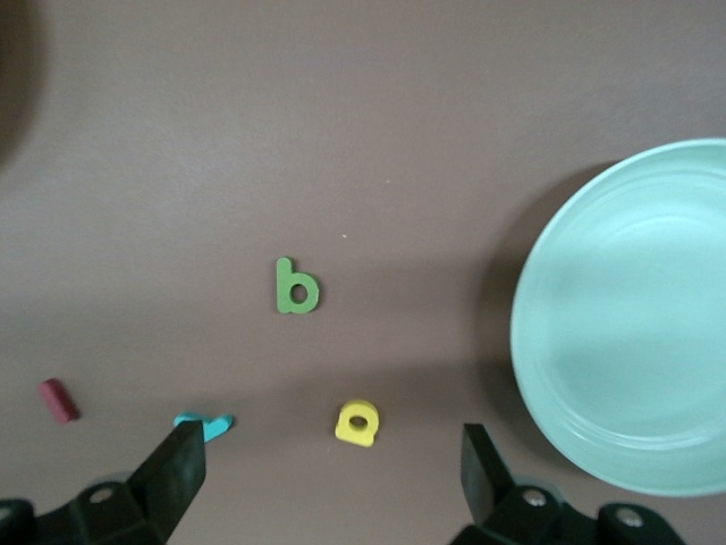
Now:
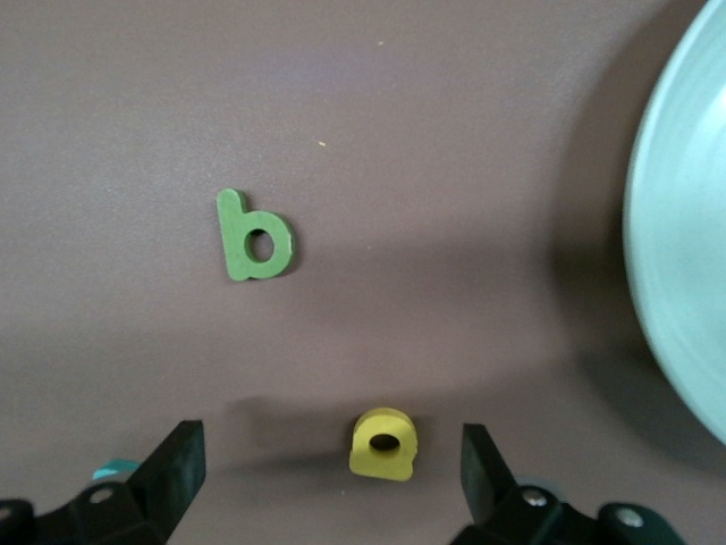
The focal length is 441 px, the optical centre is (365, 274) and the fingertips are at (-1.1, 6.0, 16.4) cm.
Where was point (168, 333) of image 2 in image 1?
[233, 338]
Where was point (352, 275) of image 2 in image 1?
[352, 317]
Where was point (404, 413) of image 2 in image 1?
[372, 404]
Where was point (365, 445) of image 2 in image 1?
[346, 422]
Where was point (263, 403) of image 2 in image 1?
[285, 388]
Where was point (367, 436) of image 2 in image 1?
[348, 416]
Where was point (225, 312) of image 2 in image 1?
[270, 330]
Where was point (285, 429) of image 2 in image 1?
[296, 405]
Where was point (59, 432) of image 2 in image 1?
[153, 390]
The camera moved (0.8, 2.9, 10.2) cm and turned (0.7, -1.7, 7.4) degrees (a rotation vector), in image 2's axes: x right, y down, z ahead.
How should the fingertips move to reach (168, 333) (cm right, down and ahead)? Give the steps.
In image 1: (233, 338)
Lens distortion: small
Corrected for the turn = (233, 338) rotated by (-0.7, 1.7, -7.4) degrees = (256, 359)
Disparity in x = 256 - 168 = 88 px
Pixels from centre = 256 - 365 = -109 px
Depth = (focal length * move right - pixels from centre * move ahead) / disparity = (441 * 0.8 - (-109) * 10.2) / 88 = (352.8 - (-1111.8)) / 88 = 1464.6 / 88 = 16.6 cm
Right of the camera = (x - centre x) * depth / focal length = (168 - 365) * 16.6 / 441 = -7.4 cm
Down from the camera = (y - centre y) * depth / focal length = (333 - 274) * 16.6 / 441 = 2.2 cm
From the fingertips = (right, down, depth) - fingertips = (-7.4, 2.2, 16.6) - (-1.1, 6.0, 16.4) = (-6.3, -3.8, 0.2) cm
Between the fingers? no
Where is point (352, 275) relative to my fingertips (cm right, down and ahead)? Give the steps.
In image 1: (352, 317)
Lens distortion: small
Corrected for the turn = (352, 317) rotated by (-0.7, 1.7, -7.4) degrees = (371, 323)
Disparity in y = 323 - 275 = 48 px
Pixels from centre = 323 - 274 = 49 px
Depth = (focal length * move down - pixels from centre * move ahead) / disparity = (441 * 2.9 - 49 * 10.2) / 48 = (1278.9 - 499.8) / 48 = 779.1 / 48 = 16.2 cm
Right of the camera = (x - centre x) * depth / focal length = (352 - 365) * 16.2 / 441 = -0.5 cm
Down from the camera = (y - centre y) * depth / focal length = (275 - 274) * 16.2 / 441 = 0.0 cm
From the fingertips = (right, down, depth) - fingertips = (-0.5, 0.0, 16.2) - (-1.1, 6.0, 16.4) = (0.6, -6.0, -0.2) cm
Between the fingers? no
